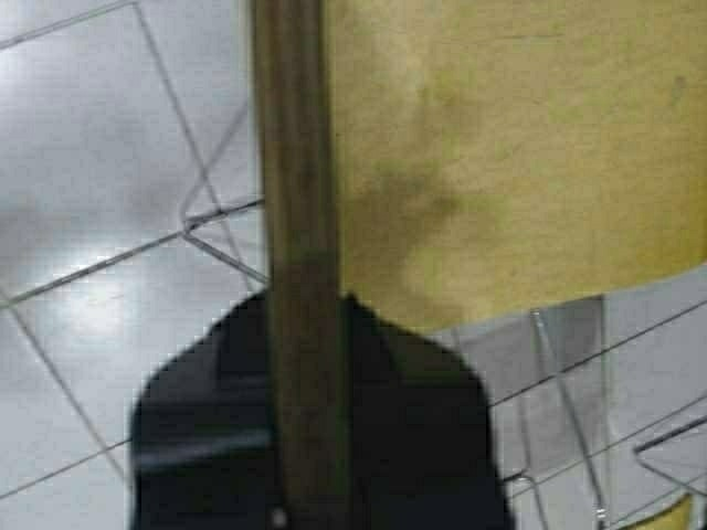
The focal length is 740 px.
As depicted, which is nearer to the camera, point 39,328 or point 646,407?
point 39,328

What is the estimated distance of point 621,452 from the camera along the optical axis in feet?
4.59

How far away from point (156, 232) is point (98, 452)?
34.4 cm

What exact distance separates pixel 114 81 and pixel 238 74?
135 mm

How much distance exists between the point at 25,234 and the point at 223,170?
9.35 inches

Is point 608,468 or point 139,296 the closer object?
point 139,296

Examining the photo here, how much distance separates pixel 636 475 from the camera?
1453 millimetres

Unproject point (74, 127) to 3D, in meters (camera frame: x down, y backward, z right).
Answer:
(-0.173, -0.804, -0.303)

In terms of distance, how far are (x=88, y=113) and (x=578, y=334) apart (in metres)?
0.81

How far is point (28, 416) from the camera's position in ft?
3.13

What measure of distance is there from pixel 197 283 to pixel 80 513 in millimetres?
403

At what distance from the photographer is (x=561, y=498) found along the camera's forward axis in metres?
1.38

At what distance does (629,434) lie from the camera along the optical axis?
54.33 inches

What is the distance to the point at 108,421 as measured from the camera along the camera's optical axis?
3.291 ft

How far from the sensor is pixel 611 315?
120.1cm

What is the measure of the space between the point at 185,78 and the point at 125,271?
0.25 meters

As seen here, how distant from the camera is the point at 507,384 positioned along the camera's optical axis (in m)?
1.19

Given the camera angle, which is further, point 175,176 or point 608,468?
point 608,468

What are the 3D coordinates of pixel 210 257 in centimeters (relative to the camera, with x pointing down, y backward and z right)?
(-3.5, -94.4, -18.1)

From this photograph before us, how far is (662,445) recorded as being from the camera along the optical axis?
143.7cm

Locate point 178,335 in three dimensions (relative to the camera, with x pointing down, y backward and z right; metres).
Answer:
(0.067, -0.976, -0.230)
